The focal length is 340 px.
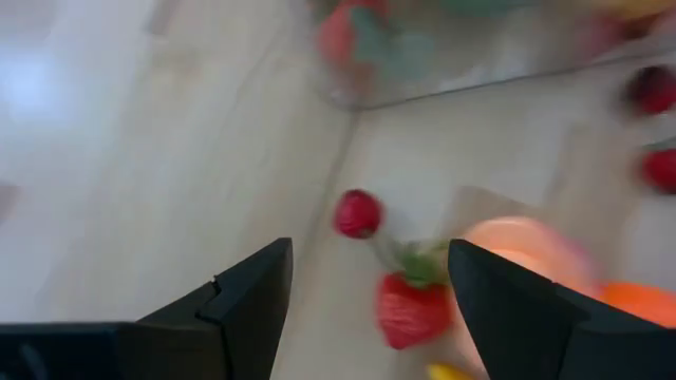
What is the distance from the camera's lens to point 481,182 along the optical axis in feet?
0.539

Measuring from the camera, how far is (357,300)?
0.158 metres

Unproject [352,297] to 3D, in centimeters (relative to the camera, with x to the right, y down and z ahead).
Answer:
(0.5, 4.8, 15.8)

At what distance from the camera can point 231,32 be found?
0.175 metres

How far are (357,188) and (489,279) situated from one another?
0.090 metres

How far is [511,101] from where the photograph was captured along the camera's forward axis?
169mm

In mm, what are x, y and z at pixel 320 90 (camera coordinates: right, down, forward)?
(-10, -51, 170)

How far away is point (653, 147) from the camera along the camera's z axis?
0.166 m

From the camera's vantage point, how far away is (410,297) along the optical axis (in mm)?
141

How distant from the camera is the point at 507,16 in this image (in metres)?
0.173

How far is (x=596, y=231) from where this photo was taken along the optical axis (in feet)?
0.529

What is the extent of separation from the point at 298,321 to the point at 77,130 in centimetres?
14.4

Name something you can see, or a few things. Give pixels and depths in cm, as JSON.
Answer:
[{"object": "small red berry", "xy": [357, 214], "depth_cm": 14.4}, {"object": "strawberry", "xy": [407, 309], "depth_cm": 13.8}, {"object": "peach-coloured fruit", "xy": [519, 253], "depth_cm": 13.1}]

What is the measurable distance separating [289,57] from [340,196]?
0.076 metres

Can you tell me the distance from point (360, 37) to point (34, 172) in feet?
0.555
